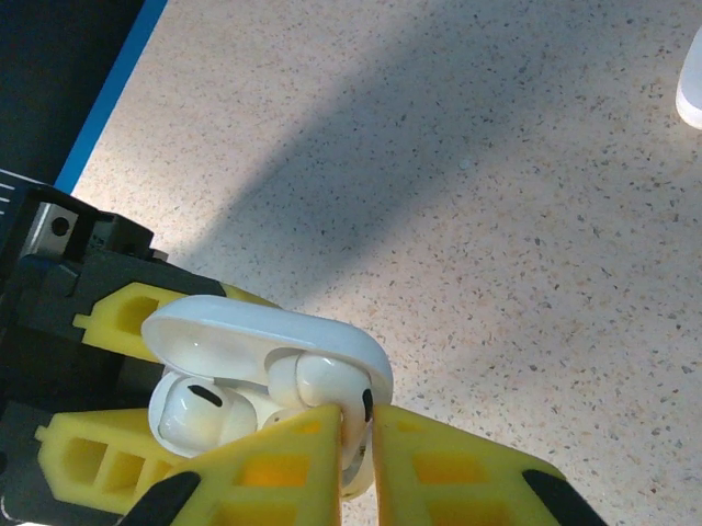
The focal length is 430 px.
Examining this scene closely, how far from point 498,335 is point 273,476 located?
0.692ft

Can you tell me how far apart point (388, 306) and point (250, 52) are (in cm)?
30.1

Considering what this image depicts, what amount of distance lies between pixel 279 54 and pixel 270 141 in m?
0.091

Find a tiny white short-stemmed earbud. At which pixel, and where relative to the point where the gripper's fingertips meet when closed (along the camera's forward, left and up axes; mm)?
[191,414], offset (7, 39, 0)

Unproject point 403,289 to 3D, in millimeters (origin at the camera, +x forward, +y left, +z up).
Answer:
(294, -34, -15)

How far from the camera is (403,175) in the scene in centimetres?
31.1

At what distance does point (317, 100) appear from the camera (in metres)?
0.367

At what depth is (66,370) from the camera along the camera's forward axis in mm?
131

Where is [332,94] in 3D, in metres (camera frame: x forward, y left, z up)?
(0.360, 0.017, 0.145)

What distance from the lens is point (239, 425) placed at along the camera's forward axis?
0.102 meters

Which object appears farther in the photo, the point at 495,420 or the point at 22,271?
the point at 495,420

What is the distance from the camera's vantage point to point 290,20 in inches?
15.96

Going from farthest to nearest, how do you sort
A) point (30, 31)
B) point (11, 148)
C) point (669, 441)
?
point (11, 148) > point (30, 31) > point (669, 441)

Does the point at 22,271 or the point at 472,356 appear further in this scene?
the point at 472,356

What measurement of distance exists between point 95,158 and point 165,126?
0.426 feet

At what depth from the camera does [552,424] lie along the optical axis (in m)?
0.234

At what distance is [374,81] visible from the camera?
13.43 inches

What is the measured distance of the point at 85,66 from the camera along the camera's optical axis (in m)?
0.561
